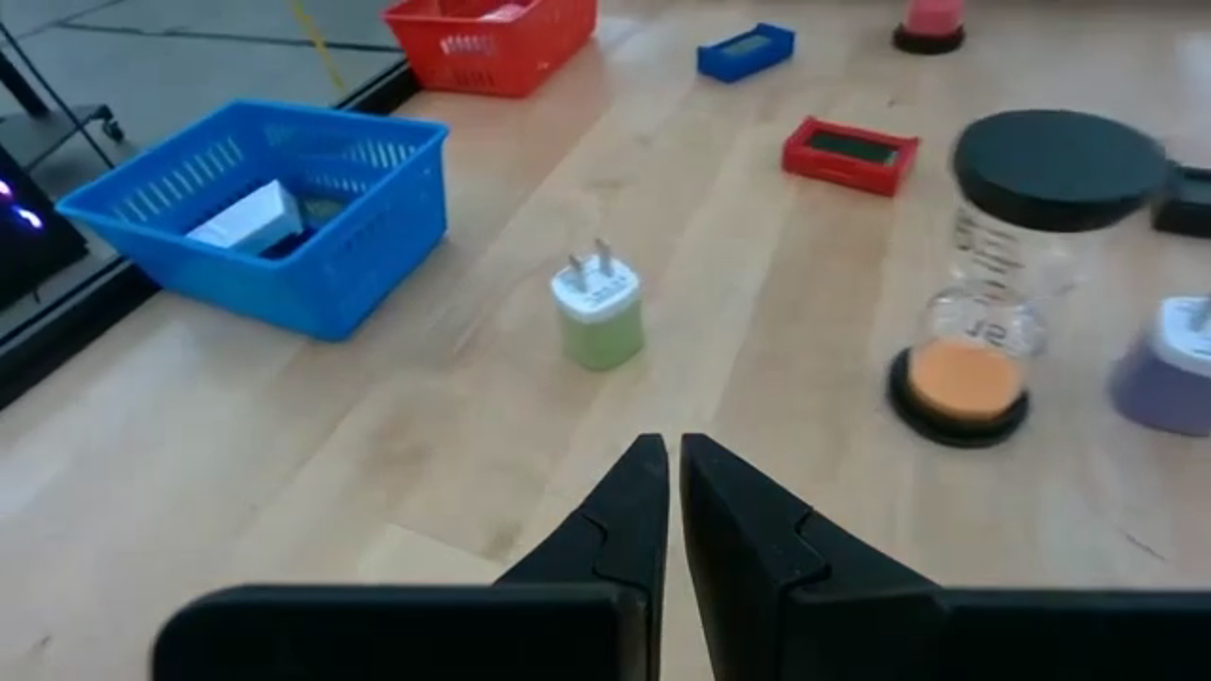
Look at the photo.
Operator: Measured side to side, is the green-and-white charger at [598, 311] larger than 3 inches?
Robot: no
Operator: What's the end-to-end length of the green-and-white charger at [598, 311] in inches?
Robot: 2 inches
Operator: For the green-and-white charger at [598, 311] and the black-topped hourglass at [1003, 282], which is farther from the camera?
Robot: the green-and-white charger
